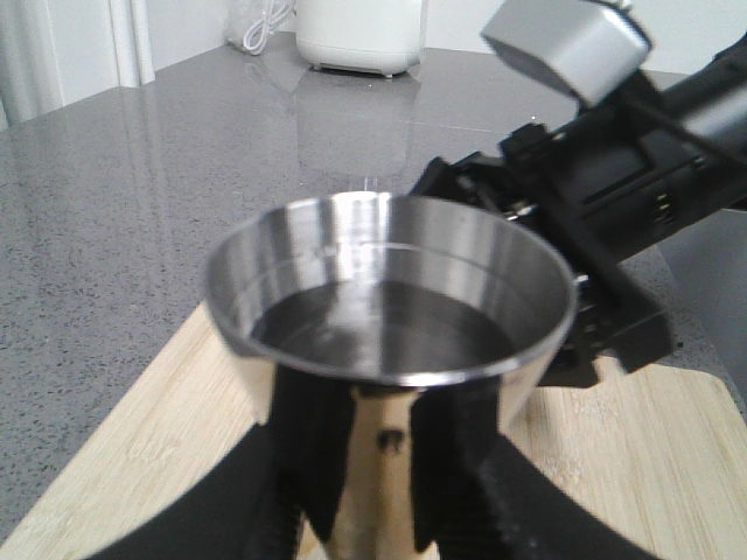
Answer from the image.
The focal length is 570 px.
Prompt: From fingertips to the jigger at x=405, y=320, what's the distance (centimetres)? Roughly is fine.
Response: It's 3 centimetres.

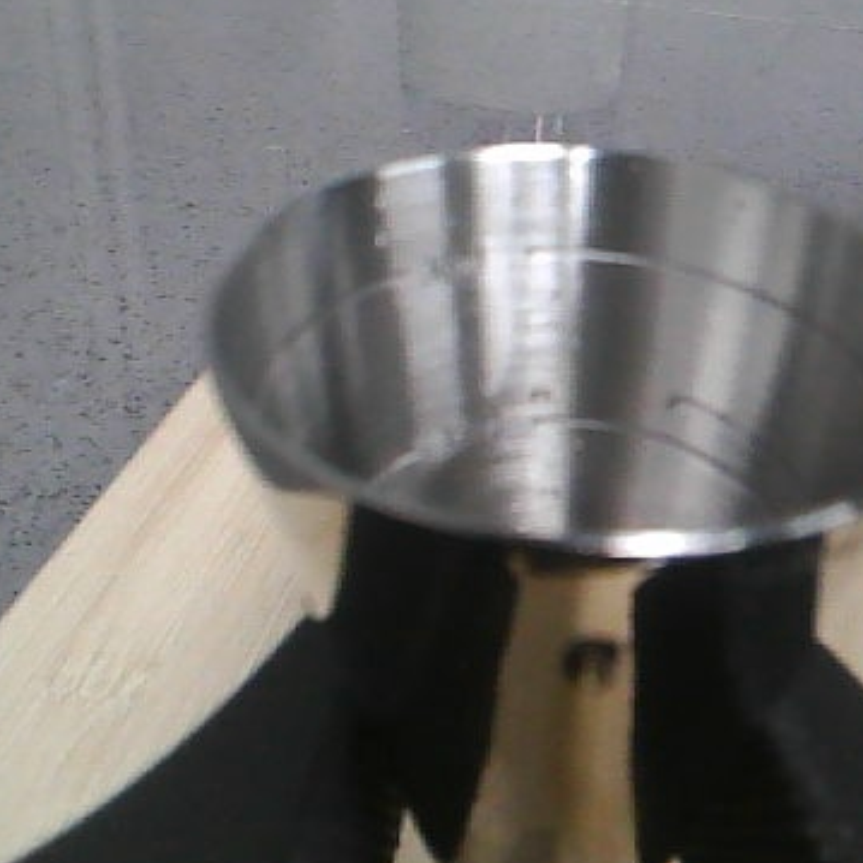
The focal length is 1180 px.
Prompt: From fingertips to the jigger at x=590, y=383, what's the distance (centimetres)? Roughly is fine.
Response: It's 3 centimetres.

